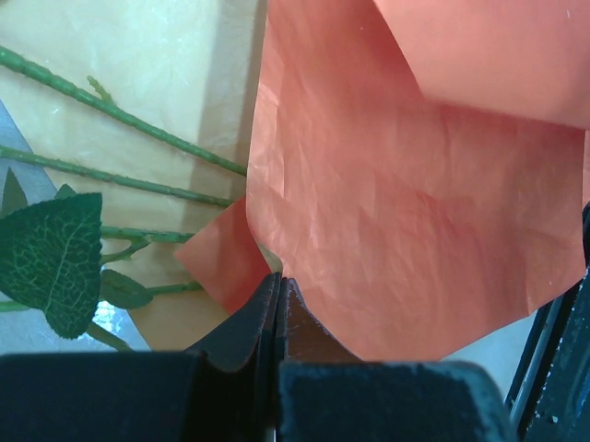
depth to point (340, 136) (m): 0.18
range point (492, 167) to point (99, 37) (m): 0.21
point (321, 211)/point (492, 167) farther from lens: point (492, 167)
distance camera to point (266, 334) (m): 0.09
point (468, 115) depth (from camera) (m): 0.19
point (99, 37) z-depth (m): 0.16
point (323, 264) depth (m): 0.17
